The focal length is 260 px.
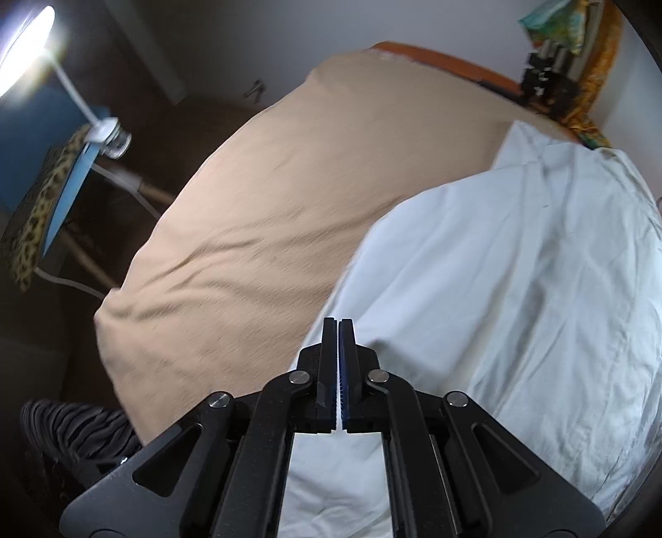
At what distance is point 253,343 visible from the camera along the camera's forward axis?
168 mm

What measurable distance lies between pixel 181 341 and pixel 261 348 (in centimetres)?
7.6

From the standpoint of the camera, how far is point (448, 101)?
0.226 metres

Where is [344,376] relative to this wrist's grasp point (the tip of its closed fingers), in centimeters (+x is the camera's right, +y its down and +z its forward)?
(0.3, 0.1, -4.8)

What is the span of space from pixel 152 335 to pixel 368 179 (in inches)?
9.24

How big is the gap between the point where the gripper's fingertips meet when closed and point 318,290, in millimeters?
51

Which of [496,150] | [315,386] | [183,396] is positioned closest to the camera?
[315,386]

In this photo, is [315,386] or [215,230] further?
[215,230]

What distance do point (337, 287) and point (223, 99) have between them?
1.176 meters

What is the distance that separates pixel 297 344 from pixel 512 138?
27.4cm

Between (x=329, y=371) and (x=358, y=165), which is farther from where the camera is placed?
(x=358, y=165)

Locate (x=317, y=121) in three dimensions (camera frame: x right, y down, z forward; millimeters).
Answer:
(-16, -153, 241)

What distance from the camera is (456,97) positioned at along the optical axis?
228mm

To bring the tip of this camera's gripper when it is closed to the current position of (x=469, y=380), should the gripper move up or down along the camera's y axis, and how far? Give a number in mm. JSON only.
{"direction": "down", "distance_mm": 29}

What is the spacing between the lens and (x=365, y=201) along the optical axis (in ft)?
0.640

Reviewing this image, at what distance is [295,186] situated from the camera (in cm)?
21.3

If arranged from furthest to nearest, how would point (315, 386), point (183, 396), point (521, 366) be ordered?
point (183, 396)
point (521, 366)
point (315, 386)

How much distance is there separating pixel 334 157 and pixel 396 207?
0.274 ft

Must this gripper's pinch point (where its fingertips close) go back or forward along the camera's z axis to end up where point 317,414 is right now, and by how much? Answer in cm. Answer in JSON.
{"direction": "back", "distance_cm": 6.3}

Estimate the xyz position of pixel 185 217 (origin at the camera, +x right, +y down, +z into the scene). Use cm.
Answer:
(-14.8, -4.8, 22.3)

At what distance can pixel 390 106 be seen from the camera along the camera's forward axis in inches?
9.25

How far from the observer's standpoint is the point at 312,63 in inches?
19.02

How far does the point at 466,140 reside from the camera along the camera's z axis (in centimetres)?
20.0

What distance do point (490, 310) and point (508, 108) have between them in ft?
0.836

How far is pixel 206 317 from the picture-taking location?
0.593ft

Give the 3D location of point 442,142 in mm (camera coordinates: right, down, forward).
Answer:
(102, -115, 205)

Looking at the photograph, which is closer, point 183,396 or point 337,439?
point 337,439
